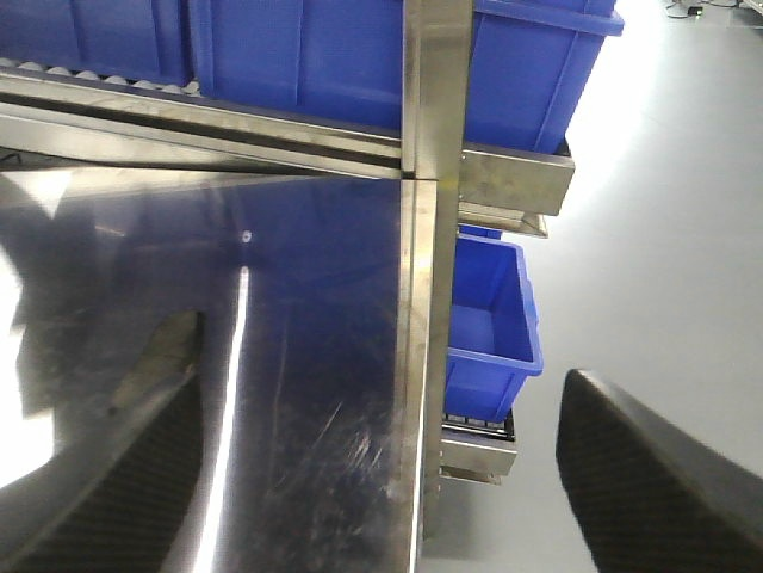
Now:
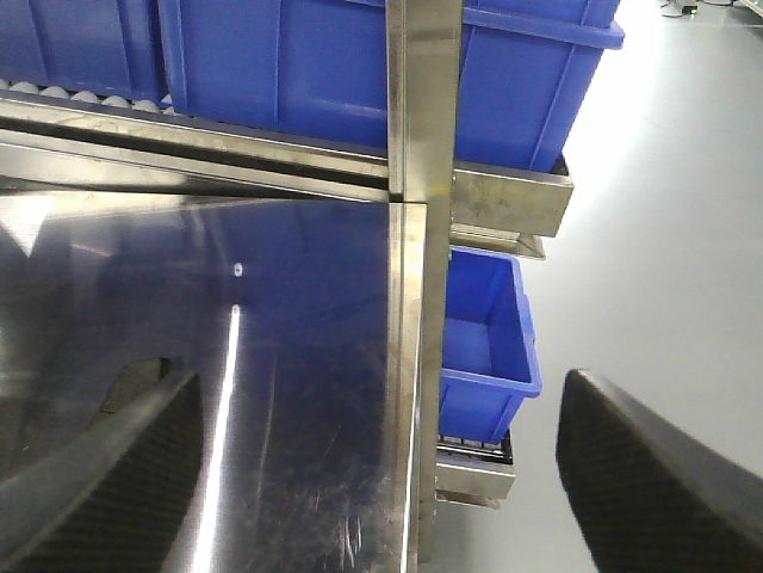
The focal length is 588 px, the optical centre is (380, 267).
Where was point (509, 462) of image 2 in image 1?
[511, 440]
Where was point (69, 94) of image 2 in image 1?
[101, 78]
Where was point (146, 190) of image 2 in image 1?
[171, 166]
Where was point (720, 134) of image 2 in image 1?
[723, 132]
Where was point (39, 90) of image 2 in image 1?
[73, 74]
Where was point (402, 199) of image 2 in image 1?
[414, 177]
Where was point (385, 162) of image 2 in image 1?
[399, 143]
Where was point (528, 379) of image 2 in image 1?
[531, 358]
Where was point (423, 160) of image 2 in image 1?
[434, 140]
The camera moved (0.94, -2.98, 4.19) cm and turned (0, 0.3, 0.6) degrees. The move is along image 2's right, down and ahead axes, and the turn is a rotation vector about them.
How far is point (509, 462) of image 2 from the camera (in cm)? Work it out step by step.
Match in image 1: (511, 440)
Lens distortion: small
Corrected for the turn = (511, 440) rotated by (0, -0.3, -0.6) degrees = (510, 438)
Shift in y = 438 − 462 = -24 px
Pixels from centre = 438 − 267 = 171 px
Depth = (focal length × move down − pixels from centre × move ahead) / shift = (588 × (-2.98) − 171 × 4.19) / (-24) = (-1752.24 − 716.49) / (-24) = -2468.73 / (-24) = 102.9 cm
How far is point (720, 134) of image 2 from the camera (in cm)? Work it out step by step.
Match in image 1: (723, 132)
Lens distortion: small
Corrected for the turn = (723, 132) rotated by (0, -0.3, -0.6) degrees = (717, 129)
Shift in y = 129 − 134 = -5 px, too small to triangulate
Depth ≈ 235.8 cm
